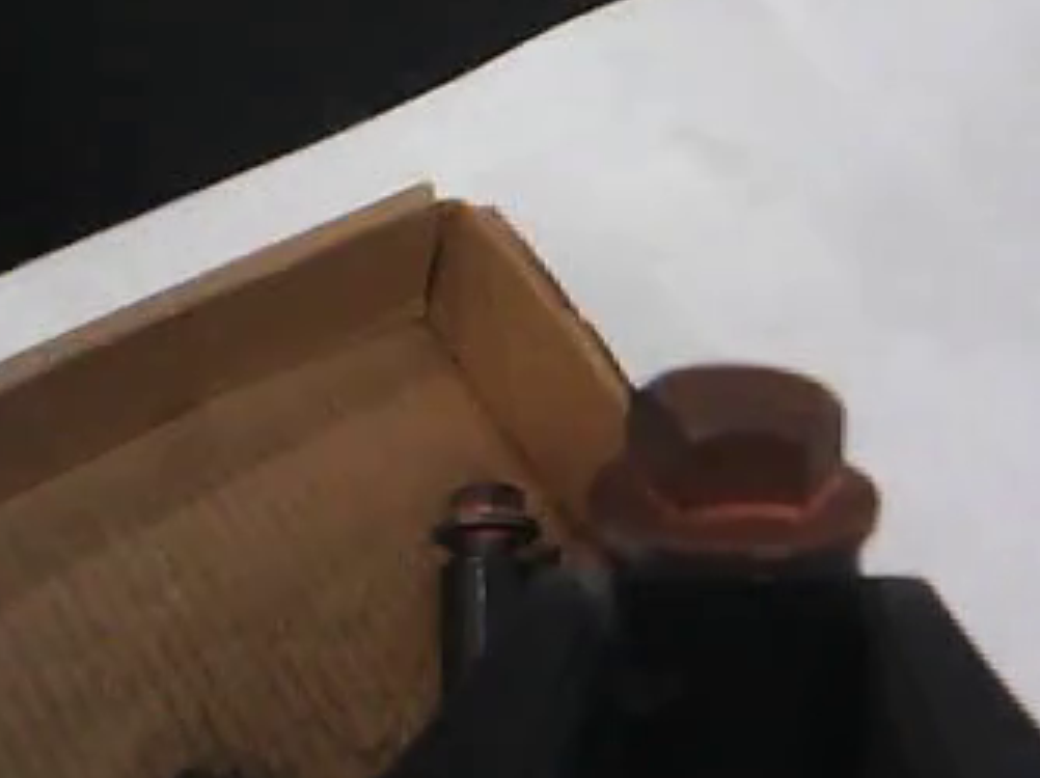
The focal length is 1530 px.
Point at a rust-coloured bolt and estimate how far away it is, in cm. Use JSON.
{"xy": [730, 468], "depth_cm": 10.2}
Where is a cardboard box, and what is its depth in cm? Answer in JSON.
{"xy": [132, 555], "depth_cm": 27.5}
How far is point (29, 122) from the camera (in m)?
0.314
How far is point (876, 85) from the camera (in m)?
0.398
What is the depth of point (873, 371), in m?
0.351
